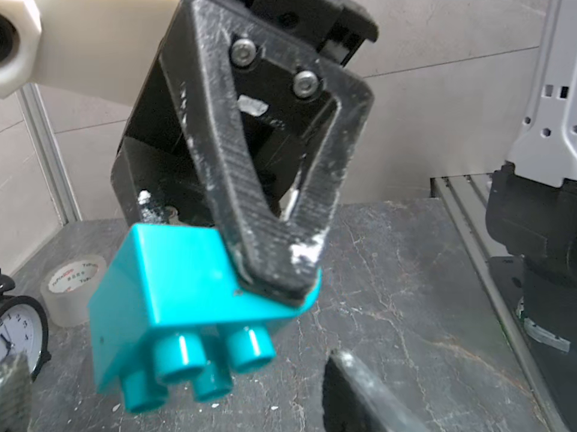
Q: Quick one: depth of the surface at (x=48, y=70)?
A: 118 millimetres
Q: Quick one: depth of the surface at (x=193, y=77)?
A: 99 millimetres
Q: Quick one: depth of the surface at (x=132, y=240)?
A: 72 millimetres
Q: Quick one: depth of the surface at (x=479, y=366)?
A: 440 millimetres
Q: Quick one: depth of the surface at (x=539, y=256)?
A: 387 millimetres
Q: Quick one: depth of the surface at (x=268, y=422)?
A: 402 millimetres
